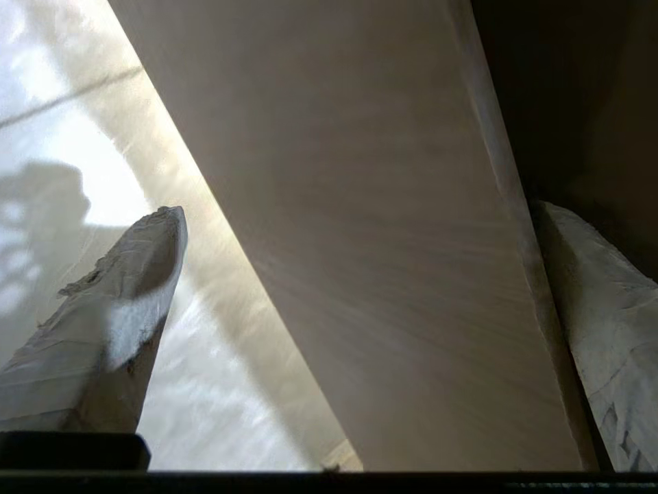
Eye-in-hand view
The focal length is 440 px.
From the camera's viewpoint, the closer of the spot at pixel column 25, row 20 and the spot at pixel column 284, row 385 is the spot at pixel column 25, row 20.
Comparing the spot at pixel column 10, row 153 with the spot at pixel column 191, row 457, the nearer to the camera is the spot at pixel column 10, row 153.
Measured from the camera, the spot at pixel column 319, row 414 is 0.612 m away.
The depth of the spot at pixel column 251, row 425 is 0.571 m.
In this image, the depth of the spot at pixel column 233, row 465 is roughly 0.575 m.
